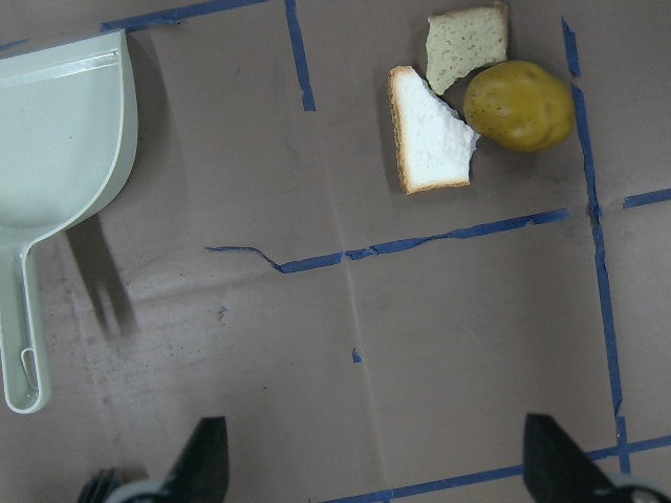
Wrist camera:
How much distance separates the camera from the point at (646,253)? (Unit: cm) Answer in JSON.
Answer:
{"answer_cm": 45.0}
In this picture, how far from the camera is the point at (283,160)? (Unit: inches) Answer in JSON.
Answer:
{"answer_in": 17.3}
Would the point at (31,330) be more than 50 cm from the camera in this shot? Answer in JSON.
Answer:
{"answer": false}
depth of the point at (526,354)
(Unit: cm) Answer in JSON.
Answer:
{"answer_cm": 46.0}
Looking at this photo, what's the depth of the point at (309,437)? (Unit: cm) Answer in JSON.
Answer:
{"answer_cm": 46.9}
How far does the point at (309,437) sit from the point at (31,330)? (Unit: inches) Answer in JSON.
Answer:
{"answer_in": 10.1}
